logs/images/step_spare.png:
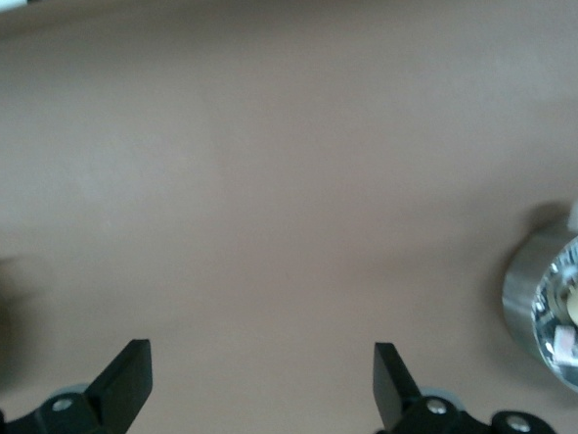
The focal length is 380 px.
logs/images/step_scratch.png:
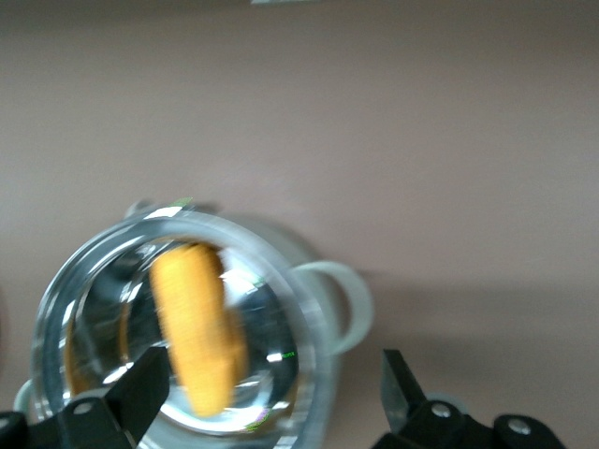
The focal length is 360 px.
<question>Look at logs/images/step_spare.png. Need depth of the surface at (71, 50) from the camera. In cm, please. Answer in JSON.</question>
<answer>{"answer_cm": 52.9}</answer>
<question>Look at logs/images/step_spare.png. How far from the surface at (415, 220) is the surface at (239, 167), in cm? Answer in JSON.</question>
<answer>{"answer_cm": 26.6}</answer>
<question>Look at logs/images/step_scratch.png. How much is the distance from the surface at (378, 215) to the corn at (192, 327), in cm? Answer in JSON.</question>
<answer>{"answer_cm": 21.3}</answer>
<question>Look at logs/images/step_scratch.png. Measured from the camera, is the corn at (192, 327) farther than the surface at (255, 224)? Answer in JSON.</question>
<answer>{"answer": false}</answer>
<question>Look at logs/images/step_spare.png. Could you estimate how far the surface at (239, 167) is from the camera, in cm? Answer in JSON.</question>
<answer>{"answer_cm": 54.3}</answer>
